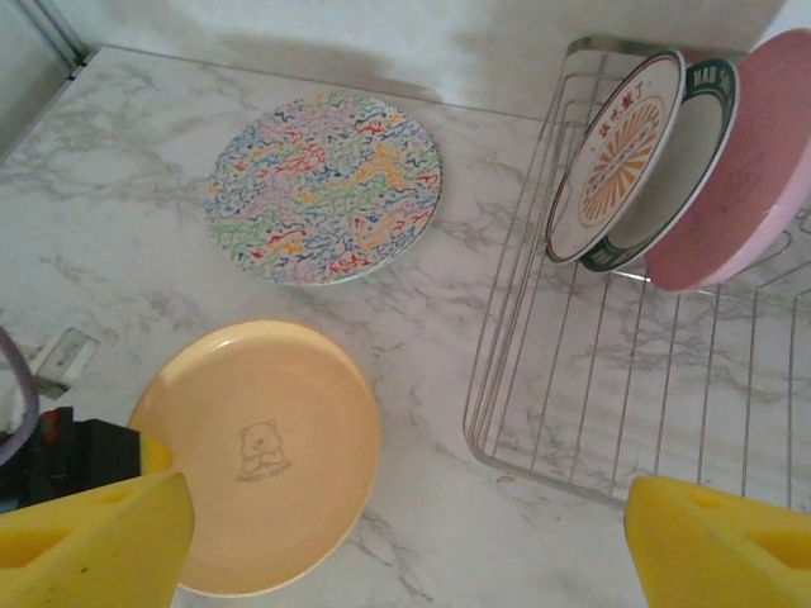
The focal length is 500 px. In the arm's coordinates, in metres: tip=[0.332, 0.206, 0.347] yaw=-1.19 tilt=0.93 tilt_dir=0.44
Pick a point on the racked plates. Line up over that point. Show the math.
Racked plates: at (747, 165)
Spot straight below the gripper: (445, 558)
Gap right in the picture ≈ 0.203 m
Gap up in the picture ≈ 0.219 m
Picture right, in the arm's axes = (cos(yaw), sin(yaw)) = (cos(-1.19), sin(-1.19)) = (0.372, -0.928)
Picture up, in the arm's axes = (-sin(yaw), cos(yaw)) = (0.928, 0.372)
Move = gap right * picture right + gap up * picture up = 0.203 * (0.372, -0.928) + 0.219 * (0.928, 0.372) = (0.279, -0.107) m
Target = tip + move = (0.332, 0.206) + (0.279, -0.107) = (0.611, 0.099) m
Length of the move = sqrt(0.279^2 + (-0.107)^2) = 0.299 m
Lined up to begin with (within 0.02 m)? 0.299 >= 0.02, so no
